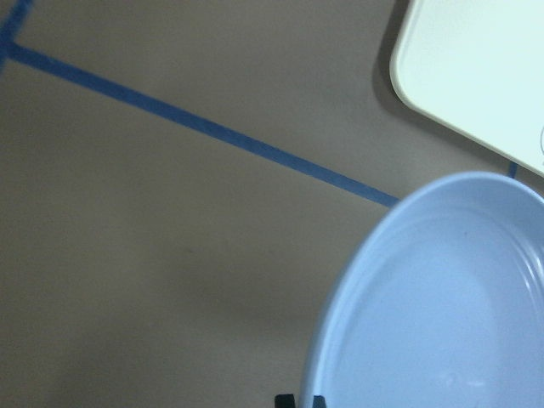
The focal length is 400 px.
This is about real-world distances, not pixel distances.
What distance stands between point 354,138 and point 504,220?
0.110 m

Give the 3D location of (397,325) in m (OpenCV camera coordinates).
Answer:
(0.059, 0.057, 0.188)

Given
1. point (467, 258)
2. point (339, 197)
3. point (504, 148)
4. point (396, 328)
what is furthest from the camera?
point (504, 148)

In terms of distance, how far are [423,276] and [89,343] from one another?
0.611 feet

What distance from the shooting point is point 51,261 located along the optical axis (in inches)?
8.53

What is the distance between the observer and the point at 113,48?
8.80 inches

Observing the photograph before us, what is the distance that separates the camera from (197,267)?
24.4cm

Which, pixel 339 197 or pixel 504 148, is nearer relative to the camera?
pixel 339 197

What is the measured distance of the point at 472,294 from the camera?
0.690 ft

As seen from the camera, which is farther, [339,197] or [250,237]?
[339,197]

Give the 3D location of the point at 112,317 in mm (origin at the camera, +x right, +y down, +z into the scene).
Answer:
(-92, 64, 229)

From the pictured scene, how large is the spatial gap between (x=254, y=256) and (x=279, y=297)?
0.033 metres

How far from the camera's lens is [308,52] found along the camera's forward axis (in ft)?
0.867

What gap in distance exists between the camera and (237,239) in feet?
0.829

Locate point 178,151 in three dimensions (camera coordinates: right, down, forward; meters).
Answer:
(-0.056, -0.033, 0.238)

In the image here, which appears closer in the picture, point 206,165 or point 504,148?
point 206,165

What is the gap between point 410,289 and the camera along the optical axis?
19.3 centimetres

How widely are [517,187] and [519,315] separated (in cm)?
7.6

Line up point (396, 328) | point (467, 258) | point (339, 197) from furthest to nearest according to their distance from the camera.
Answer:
point (339, 197) → point (467, 258) → point (396, 328)

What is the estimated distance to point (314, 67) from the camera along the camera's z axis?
0.266 meters

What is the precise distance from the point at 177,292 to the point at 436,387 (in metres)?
0.151

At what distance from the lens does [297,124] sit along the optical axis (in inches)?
10.40

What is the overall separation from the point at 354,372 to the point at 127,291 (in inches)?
5.32
